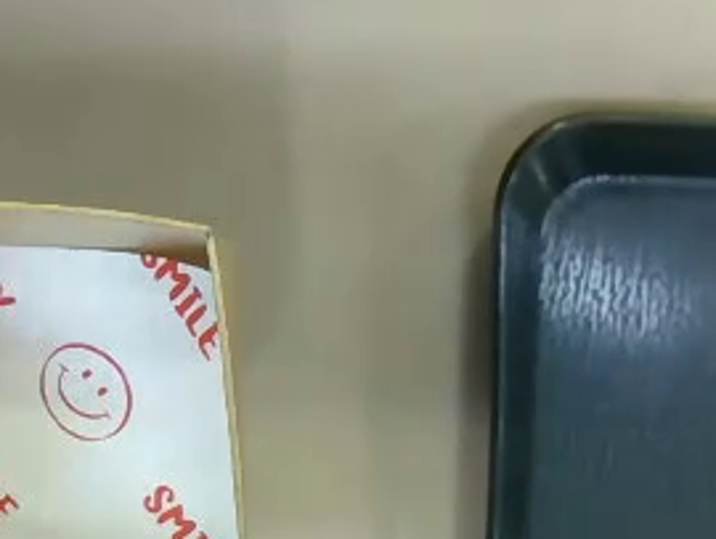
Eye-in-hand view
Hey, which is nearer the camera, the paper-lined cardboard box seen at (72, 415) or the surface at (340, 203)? the paper-lined cardboard box seen at (72, 415)
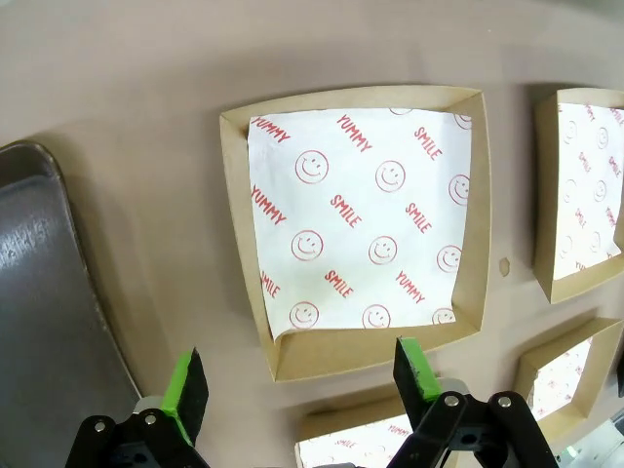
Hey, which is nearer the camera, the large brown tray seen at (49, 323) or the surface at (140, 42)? the surface at (140, 42)
